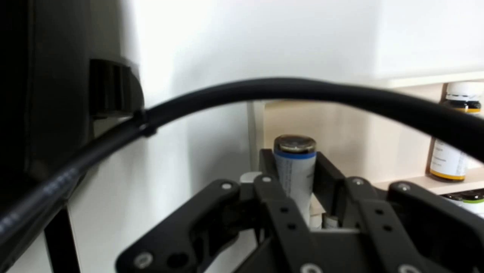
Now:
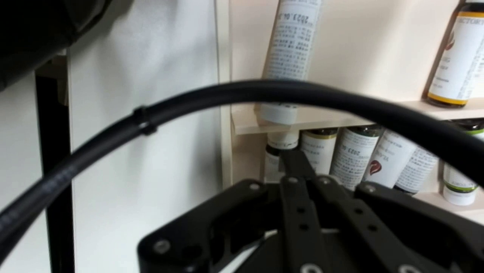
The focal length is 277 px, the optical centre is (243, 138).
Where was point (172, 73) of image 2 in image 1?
[157, 190]
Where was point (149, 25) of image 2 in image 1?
[129, 158]
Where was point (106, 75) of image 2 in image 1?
[102, 206]
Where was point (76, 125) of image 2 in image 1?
[84, 254]
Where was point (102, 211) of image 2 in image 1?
out of view
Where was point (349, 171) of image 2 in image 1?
hidden
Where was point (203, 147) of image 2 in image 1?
hidden
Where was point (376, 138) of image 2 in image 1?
hidden
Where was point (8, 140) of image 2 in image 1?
out of view
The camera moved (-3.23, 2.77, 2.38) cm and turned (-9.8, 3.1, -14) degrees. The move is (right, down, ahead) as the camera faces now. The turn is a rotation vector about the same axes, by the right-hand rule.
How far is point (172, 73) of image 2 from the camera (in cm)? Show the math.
Match in image 1: (157, 190)
Lens distortion: small
Corrected for the turn = (157, 190) rotated by (9.8, -3.1, 14) degrees = (137, 119)
Shift in y = 119 - 73 = 46 px
Pixels from centre = 119 - 138 = -19 px
Depth = (focal length * move down - pixels from centre * move ahead) / shift = (277 * 2.77 - (-19) * 2.38) / 46 = (767.29 - (-45.22)) / 46 = 812.51 / 46 = 17.7 cm
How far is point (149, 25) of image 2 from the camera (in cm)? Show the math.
Match in image 1: (129, 158)
Lens distortion: small
Corrected for the turn = (129, 158) rotated by (9.8, -3.1, 14) degrees = (114, 80)
Shift in y = 80 - 25 = 55 px
Pixels from centre = 80 - 138 = -58 px
Depth = (focal length * move down - pixels from centre * move ahead) / shift = (277 * 2.77 - (-58) * 2.38) / 55 = (767.29 - (-138.04)) / 55 = 905.33 / 55 = 16.5 cm
